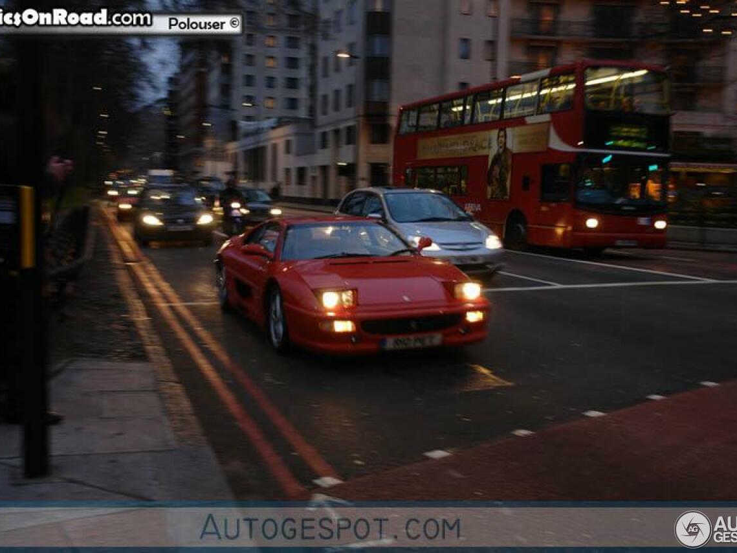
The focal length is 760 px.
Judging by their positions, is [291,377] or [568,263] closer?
[291,377]

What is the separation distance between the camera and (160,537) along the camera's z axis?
3518 millimetres

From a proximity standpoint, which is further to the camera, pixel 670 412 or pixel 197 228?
pixel 197 228

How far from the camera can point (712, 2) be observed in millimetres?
18972

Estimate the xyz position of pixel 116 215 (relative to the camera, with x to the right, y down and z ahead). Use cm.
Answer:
(-1332, -323, 4003)

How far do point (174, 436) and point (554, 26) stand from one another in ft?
177

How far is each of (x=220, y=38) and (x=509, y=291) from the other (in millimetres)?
8556

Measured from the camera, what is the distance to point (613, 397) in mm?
6056

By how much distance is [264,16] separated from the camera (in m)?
13.1

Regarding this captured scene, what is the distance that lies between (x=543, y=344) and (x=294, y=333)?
2.70 m

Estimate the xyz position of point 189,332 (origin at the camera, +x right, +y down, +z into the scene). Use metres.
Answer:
(-2.05, 0.64, 8.69)

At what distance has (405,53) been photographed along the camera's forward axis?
170 feet

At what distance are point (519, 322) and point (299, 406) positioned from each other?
4.26m

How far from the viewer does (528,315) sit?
978cm

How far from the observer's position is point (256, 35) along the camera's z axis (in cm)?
1336

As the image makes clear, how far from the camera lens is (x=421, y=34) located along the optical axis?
52.1m

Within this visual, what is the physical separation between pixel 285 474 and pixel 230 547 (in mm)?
914

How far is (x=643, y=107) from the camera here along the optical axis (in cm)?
1789

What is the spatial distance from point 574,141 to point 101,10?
15337 millimetres

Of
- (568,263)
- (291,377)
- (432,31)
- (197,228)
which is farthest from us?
(432,31)

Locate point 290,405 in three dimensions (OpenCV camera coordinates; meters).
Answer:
(-0.60, 0.98, 5.82)

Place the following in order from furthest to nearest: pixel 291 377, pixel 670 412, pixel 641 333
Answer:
pixel 641 333 → pixel 291 377 → pixel 670 412
